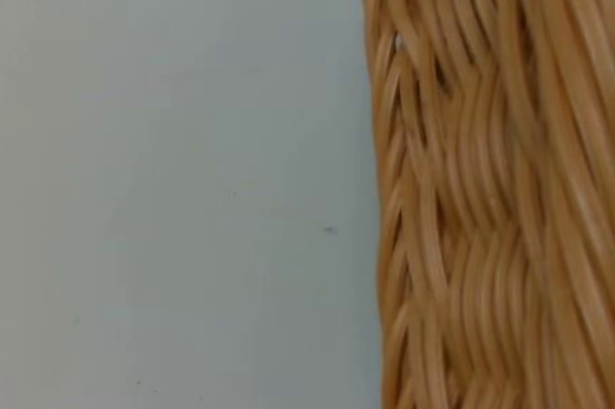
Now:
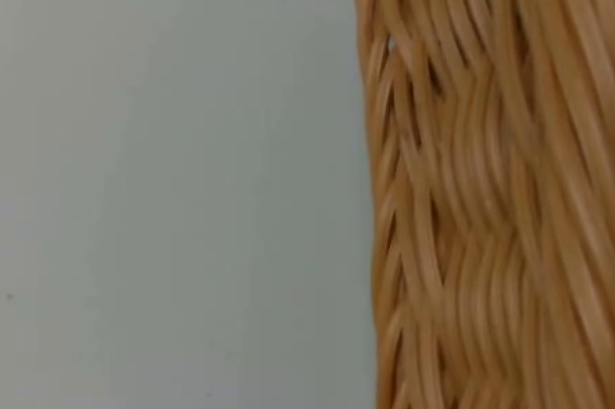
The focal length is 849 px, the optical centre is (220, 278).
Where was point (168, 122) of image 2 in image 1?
[93, 198]
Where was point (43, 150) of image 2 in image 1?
out of view
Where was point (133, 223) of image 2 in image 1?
[64, 287]
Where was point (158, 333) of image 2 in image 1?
[88, 382]
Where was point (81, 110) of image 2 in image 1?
[15, 190]
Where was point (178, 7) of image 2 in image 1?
[99, 100]
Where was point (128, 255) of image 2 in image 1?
[60, 315]
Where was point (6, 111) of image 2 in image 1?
out of view
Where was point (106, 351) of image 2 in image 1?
[42, 400]
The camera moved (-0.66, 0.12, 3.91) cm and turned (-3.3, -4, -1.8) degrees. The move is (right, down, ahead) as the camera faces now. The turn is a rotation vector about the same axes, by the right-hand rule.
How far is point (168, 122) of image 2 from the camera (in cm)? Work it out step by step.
Same point in image 1: (93, 198)
Lens distortion: small
With the camera's turn undone = (93, 198) rotated by (3.3, 4, 1.8) degrees = (156, 146)
Shift in y = 146 - 122 = 24 px
Pixels from centre = 146 - 278 = -132 px
Depth = (focal length × move down - pixels from centre × move ahead) / shift = (849 × 0.12 - (-132) × 3.91) / 24 = (101.88 - (-516.12)) / 24 = 618 / 24 = 25.8 cm
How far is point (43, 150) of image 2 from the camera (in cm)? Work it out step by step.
Same point in image 1: out of view, so can't triangulate
Depth ≈ 23.6 cm
